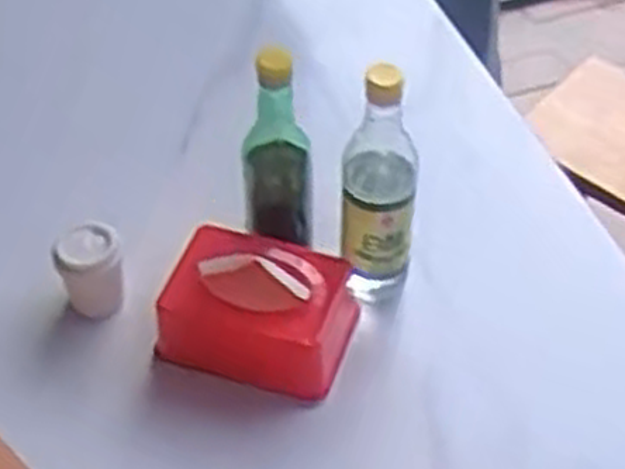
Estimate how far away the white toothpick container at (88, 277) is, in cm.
96.6
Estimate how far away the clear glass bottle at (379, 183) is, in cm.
92.9
